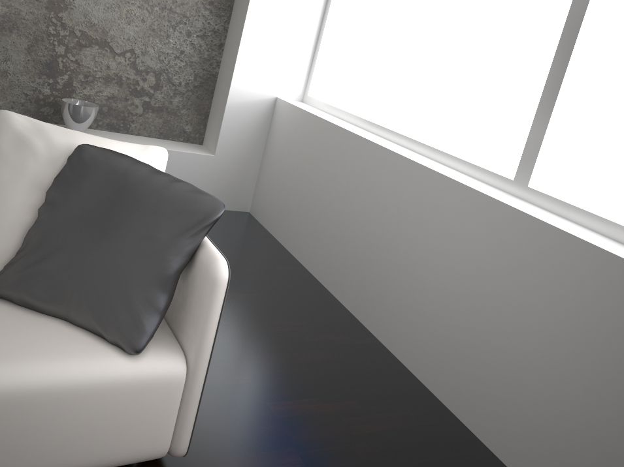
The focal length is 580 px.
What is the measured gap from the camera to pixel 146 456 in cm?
164

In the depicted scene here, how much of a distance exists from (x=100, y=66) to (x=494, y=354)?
2.91m

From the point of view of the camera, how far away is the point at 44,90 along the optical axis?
139 inches

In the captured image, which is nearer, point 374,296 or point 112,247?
point 112,247

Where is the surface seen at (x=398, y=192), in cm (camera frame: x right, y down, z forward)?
(42, -20, 277)

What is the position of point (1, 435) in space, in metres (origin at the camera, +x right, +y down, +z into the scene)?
(-0.71, 0.46, 1.40)

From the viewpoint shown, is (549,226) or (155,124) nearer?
(549,226)

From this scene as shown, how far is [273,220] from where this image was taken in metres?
3.89

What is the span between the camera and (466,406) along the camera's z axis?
2356 millimetres

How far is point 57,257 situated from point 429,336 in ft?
5.15

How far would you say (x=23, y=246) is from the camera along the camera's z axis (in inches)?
66.1

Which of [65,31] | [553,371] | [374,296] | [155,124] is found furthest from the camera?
[155,124]

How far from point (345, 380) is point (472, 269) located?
0.69 meters

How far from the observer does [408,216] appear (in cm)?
270

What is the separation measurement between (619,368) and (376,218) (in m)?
1.33

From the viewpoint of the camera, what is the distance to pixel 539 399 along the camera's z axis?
207 centimetres

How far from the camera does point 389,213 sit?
9.26 feet

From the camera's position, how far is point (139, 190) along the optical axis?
5.43 ft

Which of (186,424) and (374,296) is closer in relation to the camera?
(186,424)

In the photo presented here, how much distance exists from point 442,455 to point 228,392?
787mm

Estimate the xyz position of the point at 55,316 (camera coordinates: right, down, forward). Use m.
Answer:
(-0.70, 0.22, 1.61)

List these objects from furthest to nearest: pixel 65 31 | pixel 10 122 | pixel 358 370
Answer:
pixel 65 31
pixel 358 370
pixel 10 122

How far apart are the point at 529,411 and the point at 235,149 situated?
2.58 m
